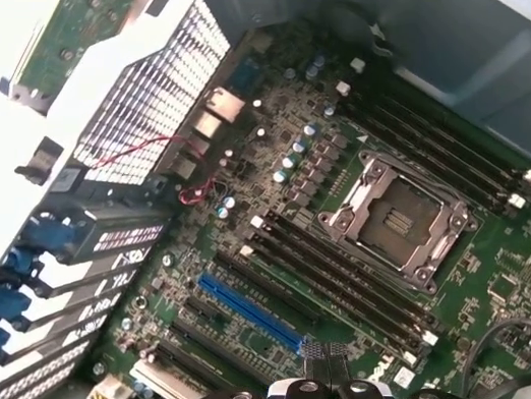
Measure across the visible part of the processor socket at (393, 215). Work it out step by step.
Actual span ~ 8.3 cm
Endpoints: (352, 190), (448, 250)
Span in pixels = sqrt((448 - 352)**2 + (250 - 190)**2) = 113 px
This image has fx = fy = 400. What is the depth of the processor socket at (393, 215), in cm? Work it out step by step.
Distance = focal length * actual span / span in pixels = 400 * 8.3 / 113 = 29.4 cm
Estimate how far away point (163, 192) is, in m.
0.302
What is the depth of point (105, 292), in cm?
27.3
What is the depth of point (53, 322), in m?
0.225
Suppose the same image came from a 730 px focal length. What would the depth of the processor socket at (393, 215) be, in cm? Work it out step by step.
Distance = focal length * actual span / span in pixels = 730 * 8.3 / 113 = 53.6 cm
